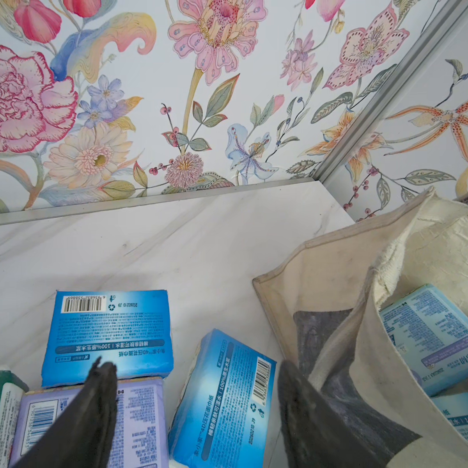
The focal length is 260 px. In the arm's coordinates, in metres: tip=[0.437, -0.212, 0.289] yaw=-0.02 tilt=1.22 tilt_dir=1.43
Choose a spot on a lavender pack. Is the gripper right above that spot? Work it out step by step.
Lavender pack: at (142, 425)
Spot straight below the gripper: (129, 440)
Gap right in the image: about 0.011 m
Gap up in the image: about 0.011 m
Image right, in the arm's axes = (cos(yaw), sin(yaw)) = (cos(-0.02), sin(-0.02)) = (1.000, -0.020)
Image up, in the arm's axes = (-sin(yaw), cos(yaw)) = (0.020, 1.000)
Move = gap right * image right + gap up * image up = 0.011 * (1.000, -0.020) + 0.011 * (0.020, 1.000) = (0.011, 0.011) m
Target = tip + move = (0.437, -0.212) + (0.011, 0.011) = (0.448, -0.201) m
Length of the move = sqrt(0.011^2 + 0.011^2) = 0.016 m
Lined up (within 0.02 m)? 0.016 < 0.02, so yes
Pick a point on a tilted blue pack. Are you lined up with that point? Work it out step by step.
Tilted blue pack: at (225, 397)
Spot straight below the gripper: (129, 440)
Gap right in the image: about 0.094 m
Gap up in the image: about 0.037 m
Image right, in the arm's axes = (cos(yaw), sin(yaw)) = (cos(-0.02), sin(-0.02)) = (1.000, -0.020)
Image up, in the arm's axes = (-sin(yaw), cos(yaw)) = (0.020, 1.000)
Move = gap right * image right + gap up * image up = 0.094 * (1.000, -0.020) + 0.037 * (0.020, 1.000) = (0.095, 0.035) m
Target = tip + move = (0.437, -0.212) + (0.095, 0.035) = (0.532, -0.177) m
Length of the move = sqrt(0.095^2 + 0.035^2) = 0.101 m
Lined up (within 0.02 m)? 0.101 >= 0.02, so no
